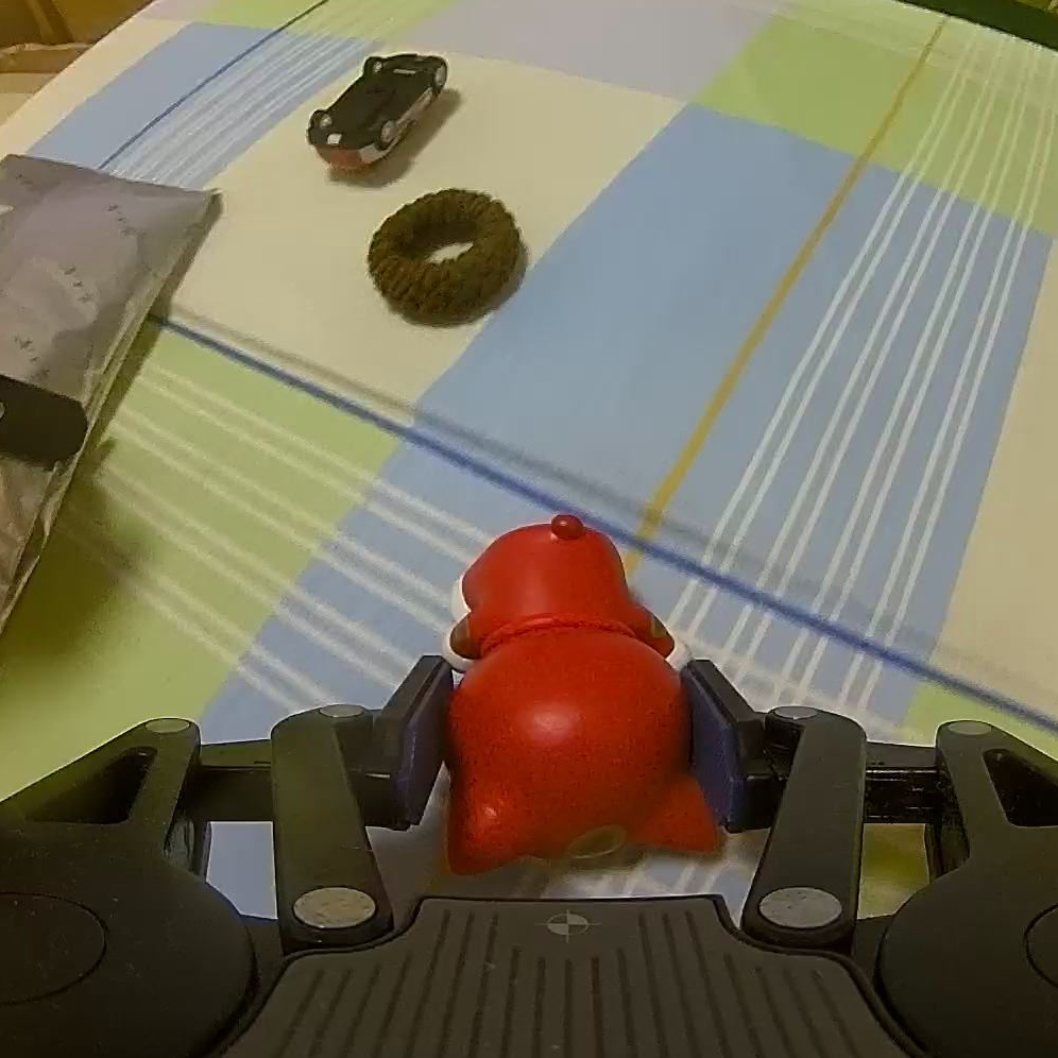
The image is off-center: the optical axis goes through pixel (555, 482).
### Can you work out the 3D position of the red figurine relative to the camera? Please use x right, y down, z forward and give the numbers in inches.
(0.0, 1.4, 4.5)

